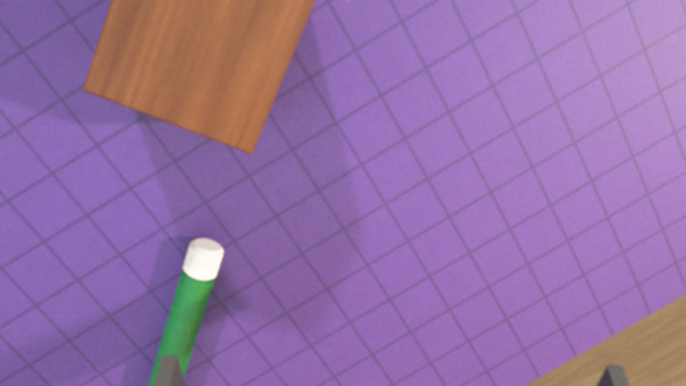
How much farther than the point at (18,216) is the point at (416,370) from the camera? Roughly is fine.
About 4 centimeters

What's the depth of the point at (441,125) in this frame? Roughly is fine.
About 18 centimeters

How far is the pen at (189,303) from me, looking through this camera? Roughly is fine.
About 18 centimeters

Along the viewing direction, how far away is the block at (200,55)? Roughly is fine.
About 13 centimeters

Quick one: depth of the point at (420,214)? Roughly is fine.
About 19 centimeters

Which object, the point at (167,141) or the point at (117,34), has more distance to the camera?
The point at (167,141)

